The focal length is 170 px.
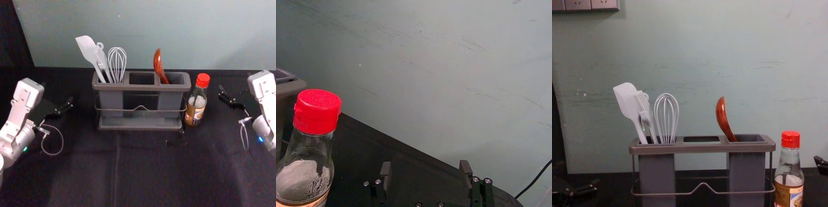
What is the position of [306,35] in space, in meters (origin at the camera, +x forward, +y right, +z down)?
(0.680, -0.435, -0.275)

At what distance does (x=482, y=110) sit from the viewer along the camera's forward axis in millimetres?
647

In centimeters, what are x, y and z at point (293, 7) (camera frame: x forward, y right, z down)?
(64.8, -46.2, -37.2)

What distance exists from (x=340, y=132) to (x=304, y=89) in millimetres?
210

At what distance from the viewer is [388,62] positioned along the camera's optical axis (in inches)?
25.98

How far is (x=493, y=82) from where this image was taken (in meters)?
0.60

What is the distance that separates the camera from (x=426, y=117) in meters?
0.71

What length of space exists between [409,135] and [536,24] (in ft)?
1.98

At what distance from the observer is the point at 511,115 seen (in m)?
0.63

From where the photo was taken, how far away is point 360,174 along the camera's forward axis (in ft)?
0.92

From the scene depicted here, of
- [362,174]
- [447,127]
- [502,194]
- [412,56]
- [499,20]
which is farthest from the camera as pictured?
[447,127]

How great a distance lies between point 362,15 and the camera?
24.11 inches

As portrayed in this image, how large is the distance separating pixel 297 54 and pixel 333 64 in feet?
0.55

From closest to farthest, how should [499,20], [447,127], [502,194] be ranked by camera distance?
[502,194], [499,20], [447,127]

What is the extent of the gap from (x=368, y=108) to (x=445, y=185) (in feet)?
1.69

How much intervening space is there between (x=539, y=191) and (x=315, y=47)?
3.619 feet

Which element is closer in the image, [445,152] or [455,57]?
[455,57]

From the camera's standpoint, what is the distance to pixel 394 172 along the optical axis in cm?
31.0

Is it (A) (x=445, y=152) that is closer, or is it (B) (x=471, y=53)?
(B) (x=471, y=53)

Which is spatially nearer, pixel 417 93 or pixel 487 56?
pixel 487 56

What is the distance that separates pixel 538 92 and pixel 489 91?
0.502 feet

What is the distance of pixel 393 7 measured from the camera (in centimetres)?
58.7

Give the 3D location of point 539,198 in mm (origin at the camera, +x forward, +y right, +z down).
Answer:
(719, 535, 404)
